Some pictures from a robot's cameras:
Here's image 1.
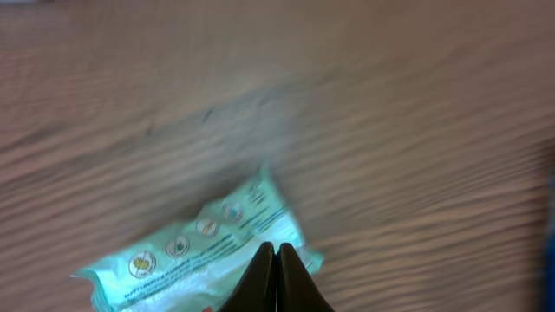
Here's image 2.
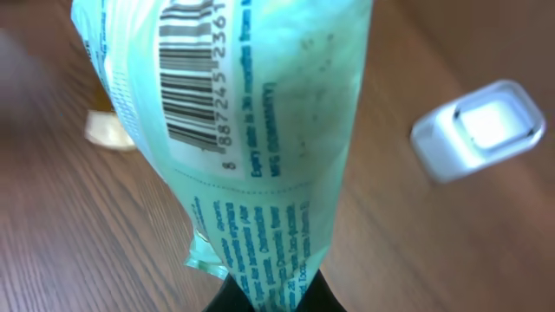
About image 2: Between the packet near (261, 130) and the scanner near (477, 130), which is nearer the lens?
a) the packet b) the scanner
a
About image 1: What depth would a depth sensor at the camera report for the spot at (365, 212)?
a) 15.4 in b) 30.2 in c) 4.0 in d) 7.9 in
d
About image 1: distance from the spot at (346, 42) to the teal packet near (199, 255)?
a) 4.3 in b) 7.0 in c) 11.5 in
b
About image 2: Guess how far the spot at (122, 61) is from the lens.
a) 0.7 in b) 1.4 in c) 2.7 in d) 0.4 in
c
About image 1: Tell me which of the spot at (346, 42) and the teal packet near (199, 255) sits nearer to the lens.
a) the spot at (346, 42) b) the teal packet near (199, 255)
b
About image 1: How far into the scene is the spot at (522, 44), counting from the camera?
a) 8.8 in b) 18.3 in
a
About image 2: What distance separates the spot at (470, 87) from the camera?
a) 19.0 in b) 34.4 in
a
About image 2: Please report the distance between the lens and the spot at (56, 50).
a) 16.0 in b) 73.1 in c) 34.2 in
a
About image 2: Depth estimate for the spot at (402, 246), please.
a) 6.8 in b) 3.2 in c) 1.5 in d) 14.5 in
d
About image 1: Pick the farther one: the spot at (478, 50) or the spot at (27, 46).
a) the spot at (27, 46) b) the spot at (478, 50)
b
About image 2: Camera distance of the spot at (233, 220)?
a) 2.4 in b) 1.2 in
a
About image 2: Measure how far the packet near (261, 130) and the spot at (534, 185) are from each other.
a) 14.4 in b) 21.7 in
b
